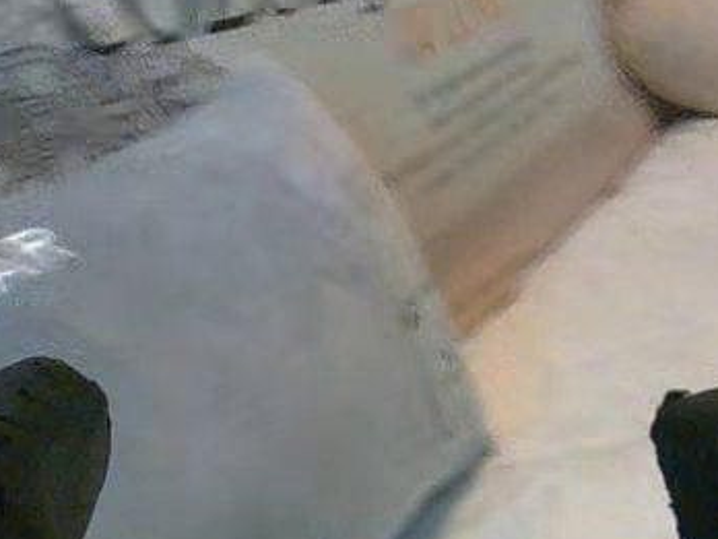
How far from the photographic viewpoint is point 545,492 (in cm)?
44.7

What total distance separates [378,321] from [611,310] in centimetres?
32.0

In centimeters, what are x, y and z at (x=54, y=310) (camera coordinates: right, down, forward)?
(-10.1, 1.4, 27.2)

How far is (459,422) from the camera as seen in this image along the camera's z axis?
1.386 feet

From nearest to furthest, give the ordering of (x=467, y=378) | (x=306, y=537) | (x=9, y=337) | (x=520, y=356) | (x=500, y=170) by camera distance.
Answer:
(x=9, y=337) → (x=306, y=537) → (x=467, y=378) → (x=520, y=356) → (x=500, y=170)

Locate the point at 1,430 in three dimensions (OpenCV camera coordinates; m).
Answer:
(-0.034, 0.015, 0.077)

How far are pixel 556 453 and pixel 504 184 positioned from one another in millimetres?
314

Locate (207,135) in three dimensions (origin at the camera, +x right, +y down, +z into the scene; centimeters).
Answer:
(-6.5, -5.7, 36.0)

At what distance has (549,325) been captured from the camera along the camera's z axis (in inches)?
24.67

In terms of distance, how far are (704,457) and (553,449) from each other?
1.328 ft

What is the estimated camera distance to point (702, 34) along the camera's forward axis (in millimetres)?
985

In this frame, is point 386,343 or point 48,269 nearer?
point 48,269

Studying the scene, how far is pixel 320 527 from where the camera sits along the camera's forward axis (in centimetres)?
32.4

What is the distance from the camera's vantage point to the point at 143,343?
0.284 metres

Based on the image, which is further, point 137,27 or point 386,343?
point 137,27

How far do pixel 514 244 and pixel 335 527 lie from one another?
1.425 ft

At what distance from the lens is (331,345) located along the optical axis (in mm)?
343

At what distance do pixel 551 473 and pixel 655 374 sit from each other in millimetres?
126

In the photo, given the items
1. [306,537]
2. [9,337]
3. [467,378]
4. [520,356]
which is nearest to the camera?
[9,337]

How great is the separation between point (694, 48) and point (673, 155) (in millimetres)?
148

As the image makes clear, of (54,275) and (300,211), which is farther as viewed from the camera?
(300,211)

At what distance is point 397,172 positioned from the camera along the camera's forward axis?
614 mm

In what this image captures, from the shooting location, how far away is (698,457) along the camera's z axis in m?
0.094
